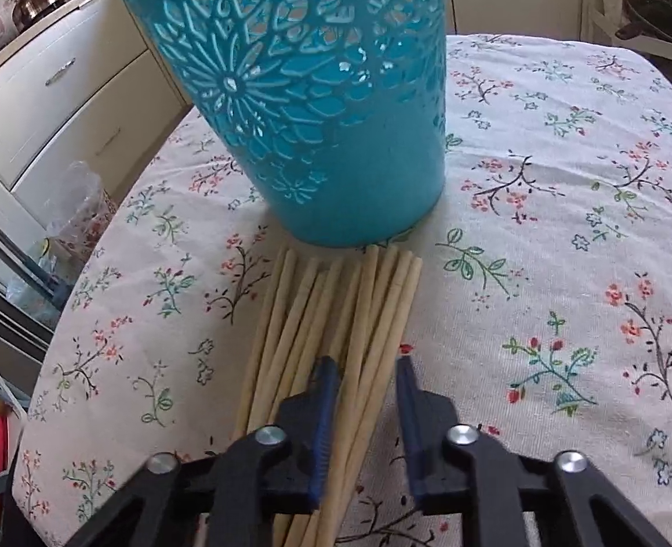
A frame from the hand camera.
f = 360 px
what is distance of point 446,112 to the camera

The camera is 0.227 m from point 446,112.

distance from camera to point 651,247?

0.128 m or so.

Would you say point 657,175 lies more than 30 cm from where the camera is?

No.

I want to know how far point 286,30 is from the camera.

Close to 0.086 m.

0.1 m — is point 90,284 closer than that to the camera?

No.

